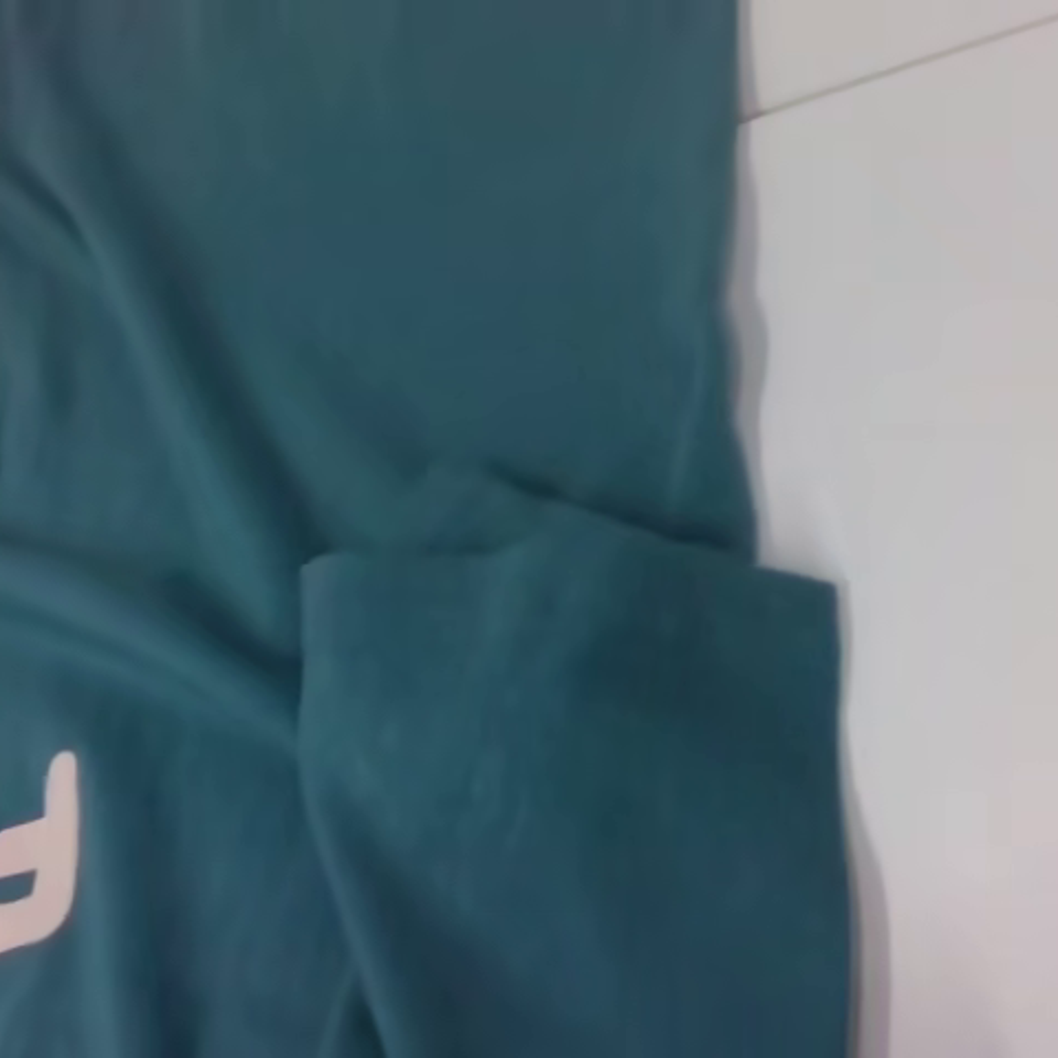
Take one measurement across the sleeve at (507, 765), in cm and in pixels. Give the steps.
Physical size ~ 10.3 cm
Opposite edges: (303, 765), (836, 765)
Size in the image = 836 - 303 = 533 px
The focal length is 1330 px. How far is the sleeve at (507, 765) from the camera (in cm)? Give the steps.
Distance from the camera = focal length * physical size / size in the image = 1330 * 10.3 / 533 = 25.7 cm
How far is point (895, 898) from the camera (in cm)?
22.7
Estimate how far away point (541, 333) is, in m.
0.333
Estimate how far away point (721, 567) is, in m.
0.262
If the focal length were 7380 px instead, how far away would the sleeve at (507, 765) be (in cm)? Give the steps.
Distance from the camera = focal length * physical size / size in the image = 7380 * 10.3 / 533 = 142.6 cm
